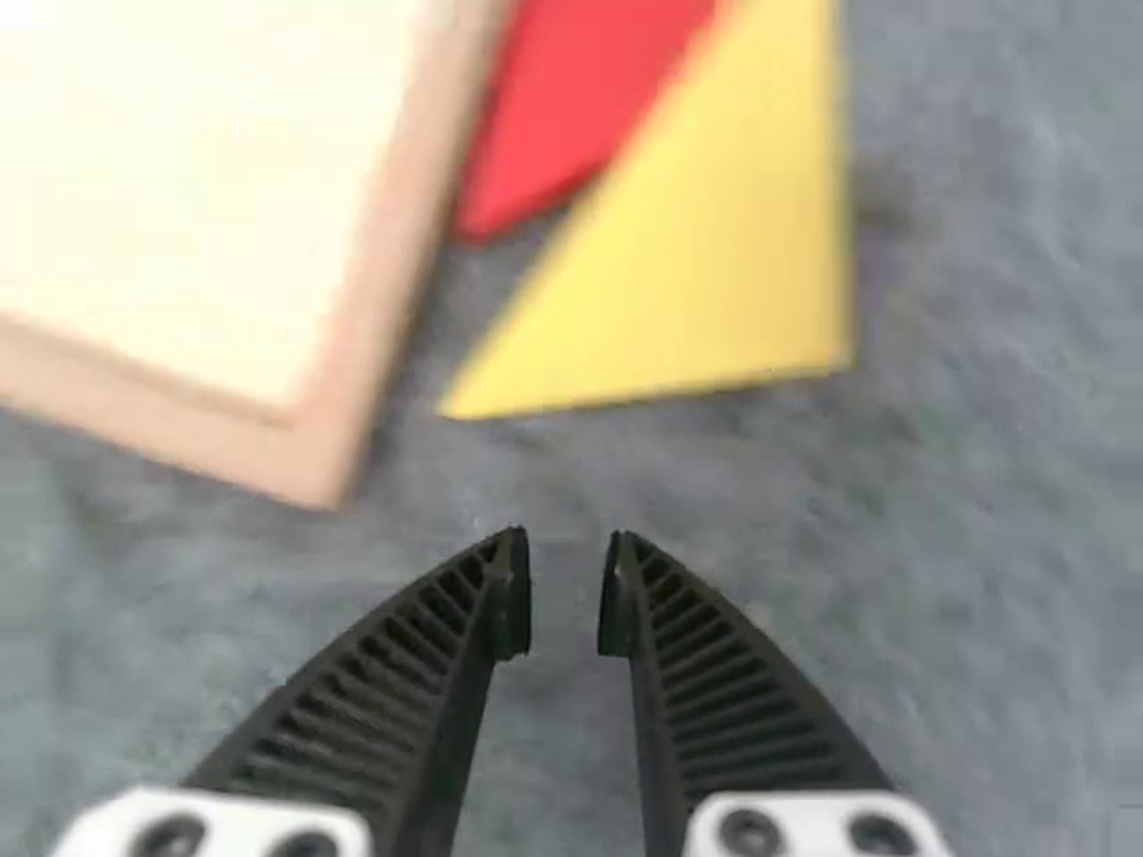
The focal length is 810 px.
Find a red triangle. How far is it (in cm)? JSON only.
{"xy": [584, 63], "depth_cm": 13.7}
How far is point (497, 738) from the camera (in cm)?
13.1
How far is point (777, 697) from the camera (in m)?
0.092
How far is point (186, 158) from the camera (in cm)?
13.1
